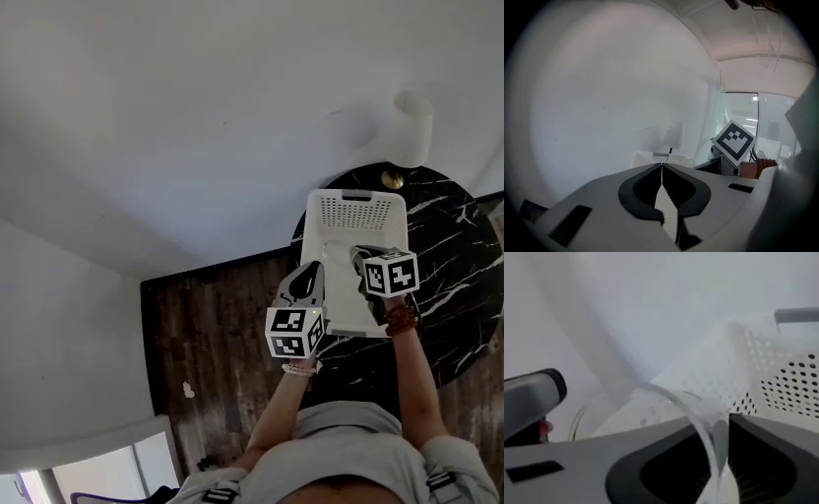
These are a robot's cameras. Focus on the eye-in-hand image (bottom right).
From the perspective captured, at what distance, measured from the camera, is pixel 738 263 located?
304mm

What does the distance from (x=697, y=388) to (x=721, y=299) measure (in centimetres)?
27.4

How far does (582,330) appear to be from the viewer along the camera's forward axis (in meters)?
0.96

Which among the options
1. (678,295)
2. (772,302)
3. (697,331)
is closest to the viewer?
(772,302)

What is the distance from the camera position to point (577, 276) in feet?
2.23

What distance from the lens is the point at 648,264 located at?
1.457 feet

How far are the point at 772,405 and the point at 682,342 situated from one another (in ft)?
1.23

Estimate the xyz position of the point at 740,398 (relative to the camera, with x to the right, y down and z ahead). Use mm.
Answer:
(123, 37, 275)

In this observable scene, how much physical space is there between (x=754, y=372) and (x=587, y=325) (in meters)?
0.85

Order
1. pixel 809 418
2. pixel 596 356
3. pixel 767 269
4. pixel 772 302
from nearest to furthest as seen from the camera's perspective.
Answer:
pixel 809 418 < pixel 767 269 < pixel 772 302 < pixel 596 356

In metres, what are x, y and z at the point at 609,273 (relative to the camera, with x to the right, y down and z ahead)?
(-0.195, -0.333, 0.559)

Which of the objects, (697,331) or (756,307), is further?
(697,331)

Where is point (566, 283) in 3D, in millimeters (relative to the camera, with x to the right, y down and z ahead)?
(-469, -396, 767)

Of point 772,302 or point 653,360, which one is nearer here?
point 772,302

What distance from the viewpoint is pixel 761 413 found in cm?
31.1

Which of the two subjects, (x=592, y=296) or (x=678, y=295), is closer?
(x=678, y=295)

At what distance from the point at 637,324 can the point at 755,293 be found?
0.44m

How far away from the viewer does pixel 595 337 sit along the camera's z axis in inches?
36.46

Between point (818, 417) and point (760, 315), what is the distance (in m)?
0.19

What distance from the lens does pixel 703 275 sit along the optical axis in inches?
14.74

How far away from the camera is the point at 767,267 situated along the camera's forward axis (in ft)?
0.90

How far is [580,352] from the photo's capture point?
3.909ft
